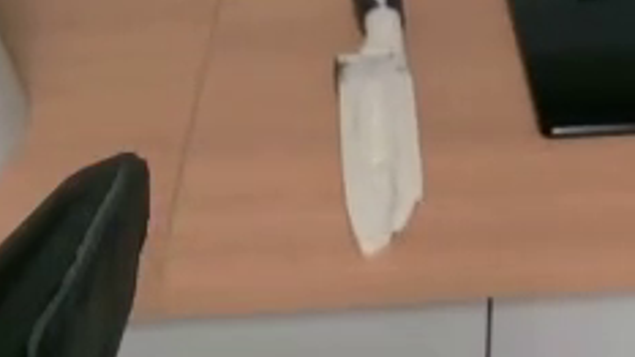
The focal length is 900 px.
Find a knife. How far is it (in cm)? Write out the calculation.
Position in the image: (377, 88)
Opposite edges: (339, 106), (412, 99)
Span in the image = sqrt((412 - 339)**2 + (106 - 99)**2) = 73 px
Actual span ~ 3.9 cm
Depth = focal length * actual span / span in the image = 900 * 3.9 / 73 = 48.1 cm
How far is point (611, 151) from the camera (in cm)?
45.0
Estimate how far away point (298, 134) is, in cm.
46.6
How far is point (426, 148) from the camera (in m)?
0.454
